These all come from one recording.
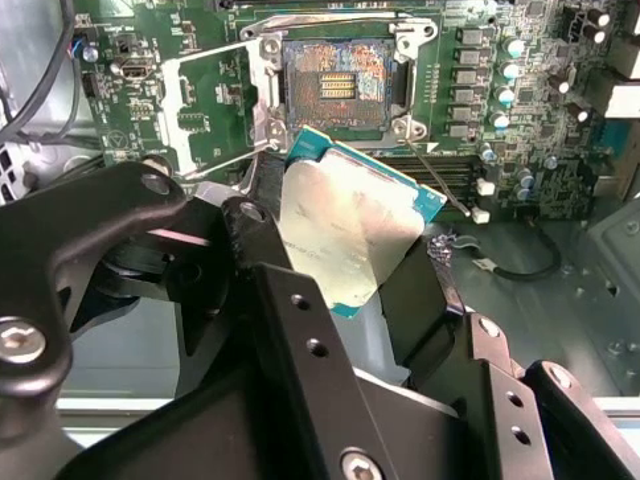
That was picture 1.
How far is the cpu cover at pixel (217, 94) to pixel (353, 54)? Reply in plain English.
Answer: The actual distance between the cpu cover at pixel (217, 94) and pixel (353, 54) is close to 0.079 metres.
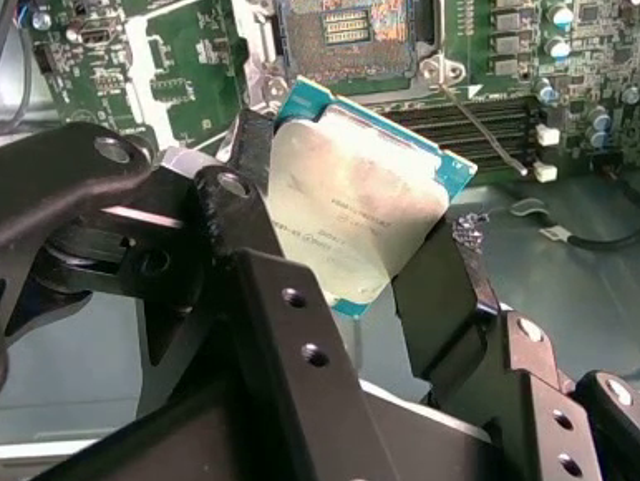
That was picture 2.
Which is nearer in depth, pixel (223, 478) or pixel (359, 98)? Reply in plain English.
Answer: Pixel (223, 478) and pixel (359, 98) differ in depth, and the closer of them is pixel (223, 478).
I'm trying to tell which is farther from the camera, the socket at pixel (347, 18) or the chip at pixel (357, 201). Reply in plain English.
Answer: Of the socket at pixel (347, 18) and the chip at pixel (357, 201), the one with the larger depth is the socket.
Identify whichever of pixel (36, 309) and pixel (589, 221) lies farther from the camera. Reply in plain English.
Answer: Of the two, pixel (36, 309) and pixel (589, 221), the farther is pixel (589, 221).
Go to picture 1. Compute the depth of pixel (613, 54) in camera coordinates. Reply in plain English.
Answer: The estimated depth of pixel (613, 54) from the camera is 0.274 metres.
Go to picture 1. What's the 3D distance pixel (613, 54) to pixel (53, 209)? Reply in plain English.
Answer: The estimated distance from pixel (53, 209) to pixel (613, 54) is 0.286 metres.
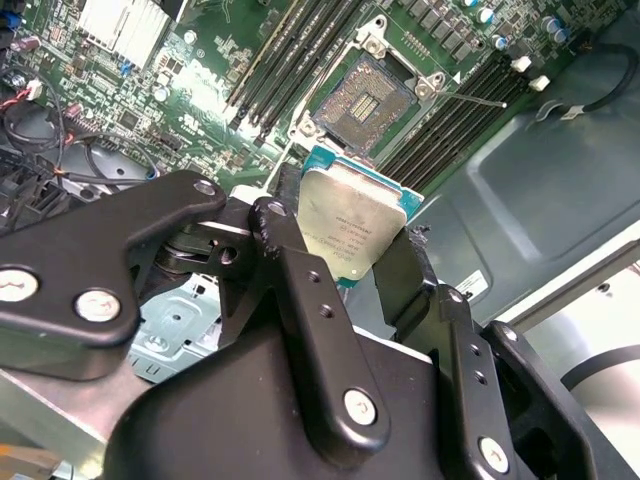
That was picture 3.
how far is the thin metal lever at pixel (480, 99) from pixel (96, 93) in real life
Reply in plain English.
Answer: distance from pixel (96, 93) to the thin metal lever at pixel (480, 99) is roughly 0.275 metres
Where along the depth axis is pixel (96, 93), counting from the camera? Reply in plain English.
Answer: In this image, the depth of pixel (96, 93) is roughly 0.281 metres.
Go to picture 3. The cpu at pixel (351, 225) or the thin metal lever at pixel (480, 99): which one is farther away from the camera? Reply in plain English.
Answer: Of the cpu at pixel (351, 225) and the thin metal lever at pixel (480, 99), the camera is farther from the thin metal lever.
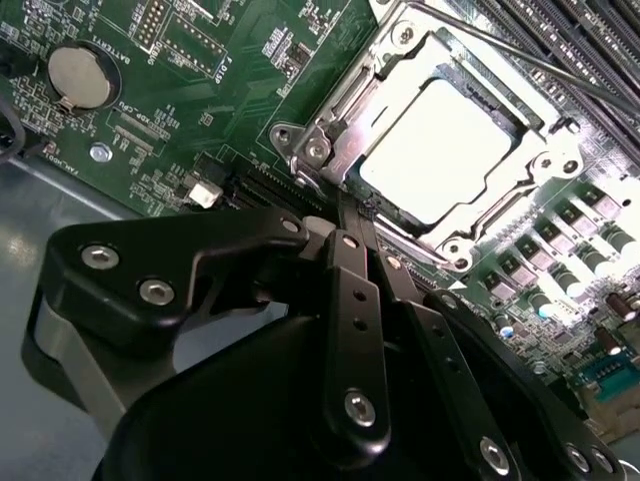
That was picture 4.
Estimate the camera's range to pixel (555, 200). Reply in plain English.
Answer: From where the picture was taken, pixel (555, 200) is about 0.157 metres away.
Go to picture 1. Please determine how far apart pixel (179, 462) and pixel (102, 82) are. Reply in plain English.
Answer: Going straight from pixel (179, 462) to pixel (102, 82) covers 0.280 metres.
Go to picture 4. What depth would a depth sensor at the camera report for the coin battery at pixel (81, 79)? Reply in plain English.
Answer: Measured from the camera, the coin battery at pixel (81, 79) is 0.131 metres away.
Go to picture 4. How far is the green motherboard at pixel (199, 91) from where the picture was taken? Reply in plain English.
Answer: In camera coordinates, the green motherboard at pixel (199, 91) has a depth of 0.138 metres.
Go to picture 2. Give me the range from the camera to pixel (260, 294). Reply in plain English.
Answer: Pixel (260, 294) sits 0.085 metres from the camera.
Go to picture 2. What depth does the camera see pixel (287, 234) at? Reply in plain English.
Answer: Pixel (287, 234) appears at a camera distance of 0.151 metres.
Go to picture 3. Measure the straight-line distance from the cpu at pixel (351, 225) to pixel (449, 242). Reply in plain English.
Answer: A string stretched from the cpu at pixel (351, 225) to pixel (449, 242) would measure 0.152 metres.
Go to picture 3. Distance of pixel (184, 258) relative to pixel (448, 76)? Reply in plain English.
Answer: The distance from pixel (448, 76) to pixel (184, 258) is 0.242 metres.
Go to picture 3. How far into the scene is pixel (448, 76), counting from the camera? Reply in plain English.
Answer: Pixel (448, 76) appears at a camera distance of 0.273 metres.
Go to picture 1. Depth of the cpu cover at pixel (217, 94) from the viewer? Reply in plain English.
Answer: The distance from the camera to the cpu cover at pixel (217, 94) is 0.296 metres.
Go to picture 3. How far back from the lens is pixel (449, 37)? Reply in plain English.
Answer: The photo places pixel (449, 37) at a depth of 0.256 metres.
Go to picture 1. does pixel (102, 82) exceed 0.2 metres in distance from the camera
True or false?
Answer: True.
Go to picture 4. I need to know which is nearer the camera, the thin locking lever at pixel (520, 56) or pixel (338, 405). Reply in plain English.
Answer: Between the thin locking lever at pixel (520, 56) and pixel (338, 405), the one that comes first in depth is pixel (338, 405).
